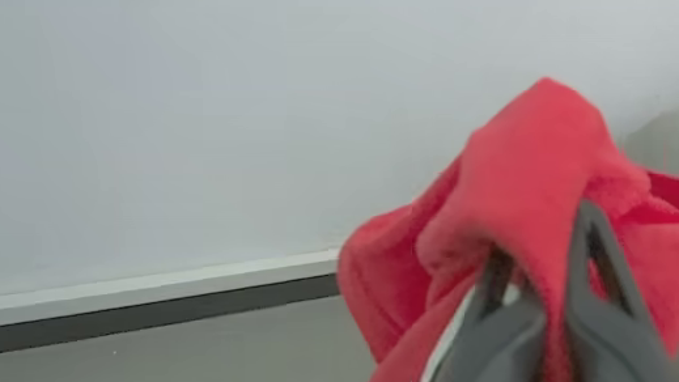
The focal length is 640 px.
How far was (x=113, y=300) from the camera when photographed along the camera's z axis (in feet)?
2.259

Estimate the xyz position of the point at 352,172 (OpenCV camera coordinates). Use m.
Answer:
(0.015, -0.020, 0.681)

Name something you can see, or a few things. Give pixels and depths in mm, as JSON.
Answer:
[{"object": "red clothing", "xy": [538, 175], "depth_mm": 96}]

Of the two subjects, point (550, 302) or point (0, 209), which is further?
point (0, 209)

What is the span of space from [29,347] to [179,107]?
288mm

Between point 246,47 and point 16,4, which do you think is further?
point 246,47

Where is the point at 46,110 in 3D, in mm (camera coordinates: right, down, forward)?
(-214, -62, 563)

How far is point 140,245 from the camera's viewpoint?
66.9 cm

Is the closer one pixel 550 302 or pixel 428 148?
pixel 550 302

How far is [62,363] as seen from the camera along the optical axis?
0.701 meters

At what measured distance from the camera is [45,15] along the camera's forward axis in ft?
1.691

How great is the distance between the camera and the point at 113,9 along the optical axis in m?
0.523

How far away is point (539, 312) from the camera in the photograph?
8.0 cm

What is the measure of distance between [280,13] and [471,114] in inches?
8.97

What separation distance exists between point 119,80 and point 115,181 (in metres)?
0.098

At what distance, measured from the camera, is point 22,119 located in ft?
1.846

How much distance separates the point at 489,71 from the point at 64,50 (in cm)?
36.0

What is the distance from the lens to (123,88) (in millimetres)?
564
